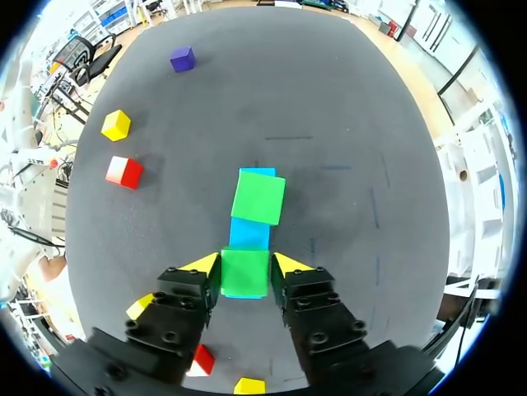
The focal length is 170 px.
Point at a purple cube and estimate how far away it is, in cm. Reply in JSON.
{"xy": [182, 59], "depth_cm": 18.9}
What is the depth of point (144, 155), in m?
0.18
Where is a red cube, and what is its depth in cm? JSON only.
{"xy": [125, 171], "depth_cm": 14.8}
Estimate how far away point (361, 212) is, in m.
0.16
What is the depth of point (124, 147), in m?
0.18
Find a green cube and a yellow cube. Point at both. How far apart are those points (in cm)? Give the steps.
Green cube: at (258, 197), depth ≈ 10.7 cm
Yellow cube: at (116, 127), depth ≈ 16.3 cm
Offset in the image plane ≈ 20.1 cm
Depth offset = 16.3 - 10.7 = 5.6 cm
Straight-line distance = √(offset in the image plane² + depth offset²) = √(20.1² + 5.6²) = 20.9 cm
